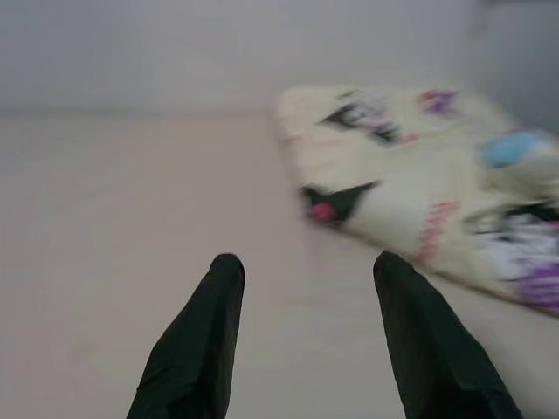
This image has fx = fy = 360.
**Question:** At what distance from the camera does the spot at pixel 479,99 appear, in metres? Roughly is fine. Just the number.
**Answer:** 0.93

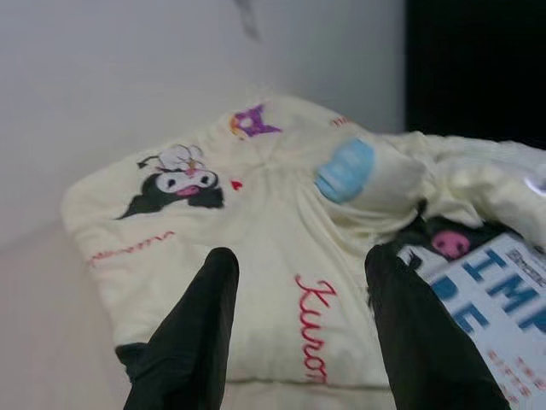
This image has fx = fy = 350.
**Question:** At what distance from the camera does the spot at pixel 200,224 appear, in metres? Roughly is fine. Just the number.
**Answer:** 0.56

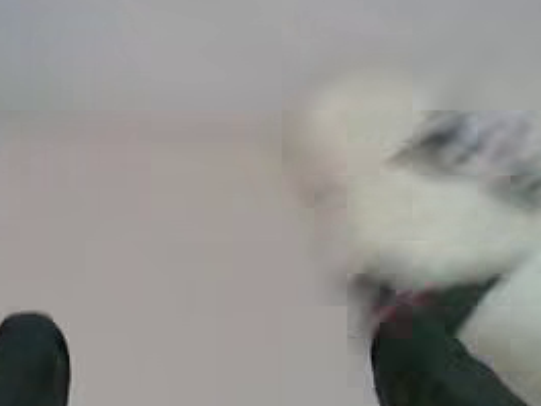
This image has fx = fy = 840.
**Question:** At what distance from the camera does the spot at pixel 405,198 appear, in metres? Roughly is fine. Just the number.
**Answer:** 0.88

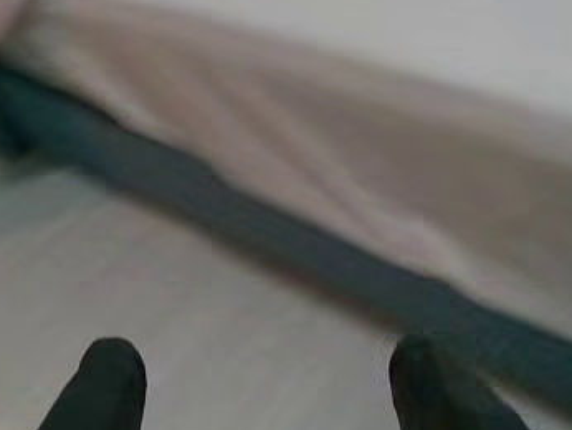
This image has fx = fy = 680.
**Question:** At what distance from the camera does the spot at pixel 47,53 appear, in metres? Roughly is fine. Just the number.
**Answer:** 0.90

